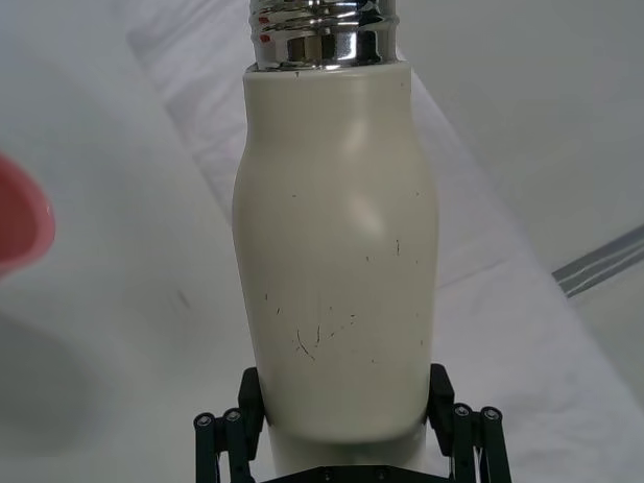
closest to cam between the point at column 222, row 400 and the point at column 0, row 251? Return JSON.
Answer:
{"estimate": "point at column 0, row 251"}
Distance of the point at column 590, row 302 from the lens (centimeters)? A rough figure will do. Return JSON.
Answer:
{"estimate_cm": 69}
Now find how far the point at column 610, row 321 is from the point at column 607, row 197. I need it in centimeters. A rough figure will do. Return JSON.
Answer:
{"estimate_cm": 21}
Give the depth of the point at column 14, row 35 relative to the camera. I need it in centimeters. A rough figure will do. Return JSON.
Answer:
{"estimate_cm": 39}
